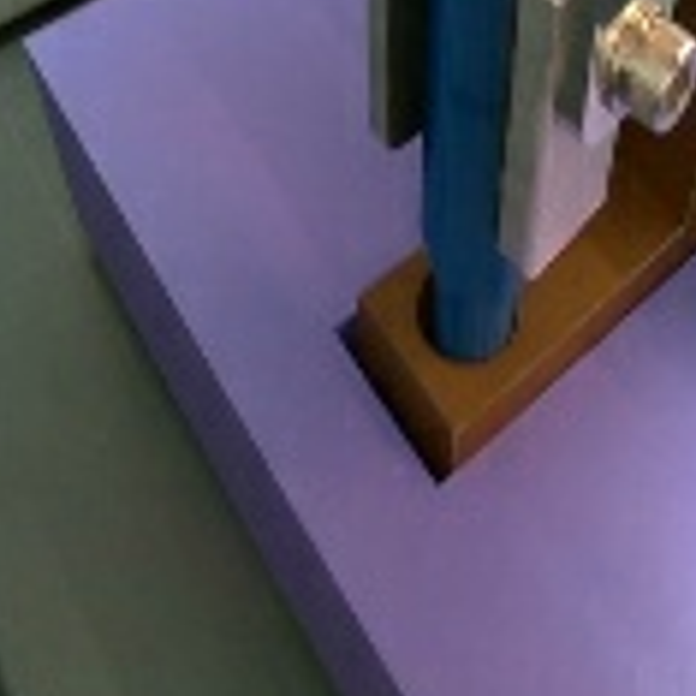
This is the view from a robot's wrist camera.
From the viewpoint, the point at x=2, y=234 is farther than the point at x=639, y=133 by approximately four inches.
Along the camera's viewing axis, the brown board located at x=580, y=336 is seven inches out.
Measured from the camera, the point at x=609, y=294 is seven inches away.
